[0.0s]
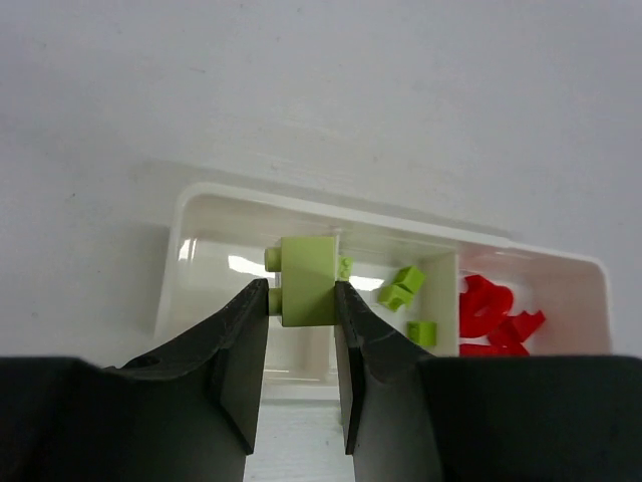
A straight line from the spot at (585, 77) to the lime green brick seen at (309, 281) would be 44.0 centimeters long.
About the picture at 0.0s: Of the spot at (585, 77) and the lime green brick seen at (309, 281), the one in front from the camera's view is the lime green brick seen at (309, 281).
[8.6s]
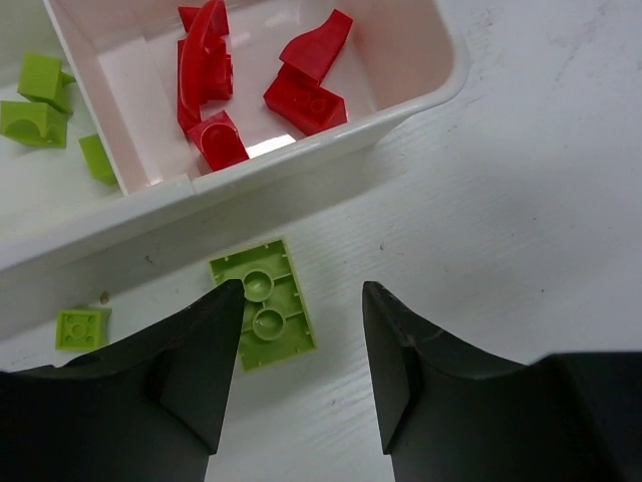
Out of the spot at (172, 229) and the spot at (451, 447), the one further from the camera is the spot at (172, 229).
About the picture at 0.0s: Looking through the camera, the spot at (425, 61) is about 33.8 centimeters away.
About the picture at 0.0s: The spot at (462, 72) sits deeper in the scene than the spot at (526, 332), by 5.2 centimeters.
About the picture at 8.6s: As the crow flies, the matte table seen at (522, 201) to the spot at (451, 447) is 16.2 centimeters.
